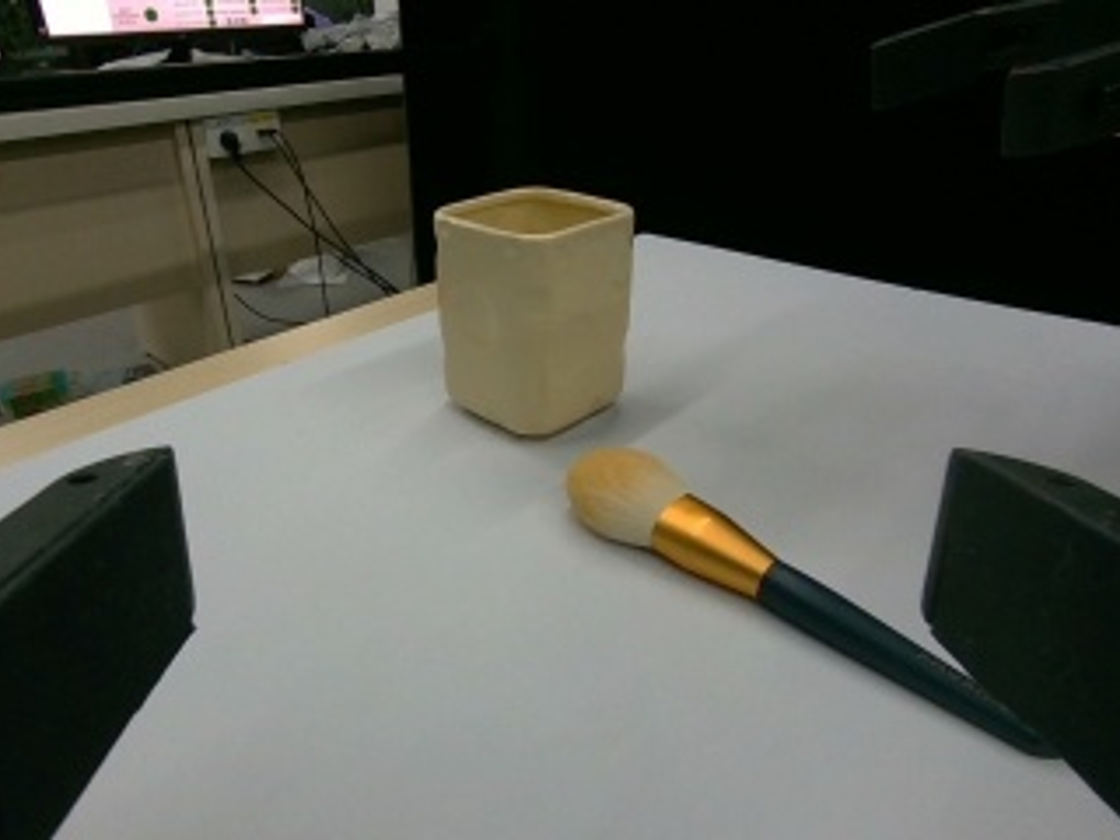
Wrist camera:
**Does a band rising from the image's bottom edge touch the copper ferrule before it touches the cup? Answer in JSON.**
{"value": "yes"}

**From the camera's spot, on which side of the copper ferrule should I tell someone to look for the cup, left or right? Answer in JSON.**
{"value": "left"}

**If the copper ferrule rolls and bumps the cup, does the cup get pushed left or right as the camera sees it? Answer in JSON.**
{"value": "left"}

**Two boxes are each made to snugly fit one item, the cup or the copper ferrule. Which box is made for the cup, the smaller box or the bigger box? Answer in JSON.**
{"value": "the bigger box"}

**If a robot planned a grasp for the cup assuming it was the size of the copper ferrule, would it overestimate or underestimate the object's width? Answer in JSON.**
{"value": "underestimate"}

